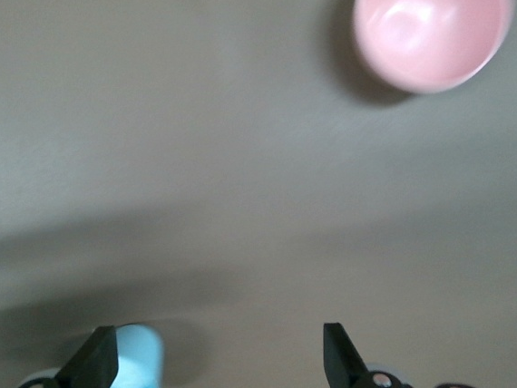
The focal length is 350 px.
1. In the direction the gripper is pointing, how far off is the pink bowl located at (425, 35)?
19.8cm from the fingertips.
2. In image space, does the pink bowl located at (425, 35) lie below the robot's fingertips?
No.
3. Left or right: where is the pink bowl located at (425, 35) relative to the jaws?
Easy: right.
